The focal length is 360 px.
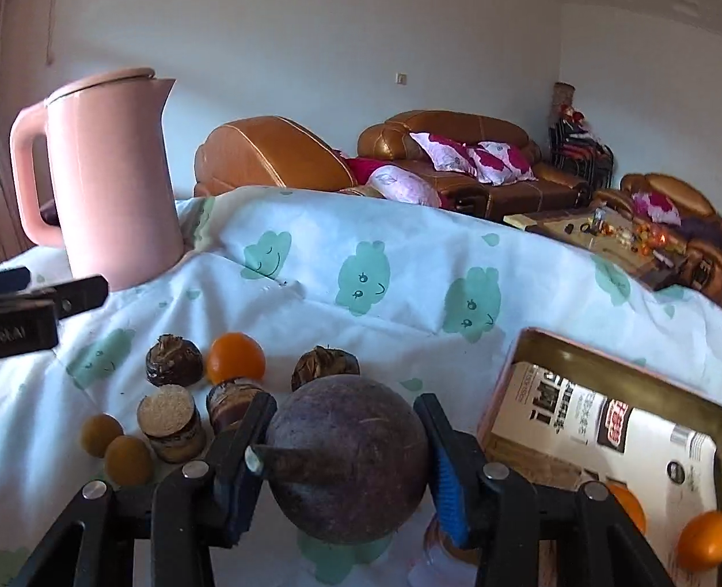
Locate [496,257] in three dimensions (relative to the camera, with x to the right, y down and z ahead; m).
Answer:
(0.107, -0.029, 0.263)

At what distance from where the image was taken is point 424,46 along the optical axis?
7.853ft

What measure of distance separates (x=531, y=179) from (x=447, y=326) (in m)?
3.014

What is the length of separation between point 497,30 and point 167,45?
3011 mm

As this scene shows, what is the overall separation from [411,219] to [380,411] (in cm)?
23.2

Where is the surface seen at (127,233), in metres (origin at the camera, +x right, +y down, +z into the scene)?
(-0.223, -0.061, 0.283)

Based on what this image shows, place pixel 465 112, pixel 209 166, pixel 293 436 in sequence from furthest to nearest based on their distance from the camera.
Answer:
pixel 465 112
pixel 209 166
pixel 293 436

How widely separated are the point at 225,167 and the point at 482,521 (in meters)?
1.577

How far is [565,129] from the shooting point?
10.445ft

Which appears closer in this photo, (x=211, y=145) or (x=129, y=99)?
(x=129, y=99)

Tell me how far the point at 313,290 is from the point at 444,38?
10.478 ft

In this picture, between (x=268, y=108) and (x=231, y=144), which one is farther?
(x=268, y=108)

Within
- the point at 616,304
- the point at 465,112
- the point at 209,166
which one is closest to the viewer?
the point at 616,304

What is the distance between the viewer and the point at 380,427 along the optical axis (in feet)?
0.276

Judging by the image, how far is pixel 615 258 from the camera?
1274 mm

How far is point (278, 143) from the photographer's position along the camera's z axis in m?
1.141

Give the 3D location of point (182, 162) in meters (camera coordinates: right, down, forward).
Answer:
(-1.121, -0.853, 1.940)

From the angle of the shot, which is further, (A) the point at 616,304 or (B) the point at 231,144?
(B) the point at 231,144

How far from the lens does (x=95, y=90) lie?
0.672ft

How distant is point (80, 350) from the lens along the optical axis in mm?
206

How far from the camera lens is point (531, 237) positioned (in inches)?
10.45

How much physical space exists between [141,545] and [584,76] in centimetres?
499.0

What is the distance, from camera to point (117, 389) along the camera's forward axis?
18.6cm
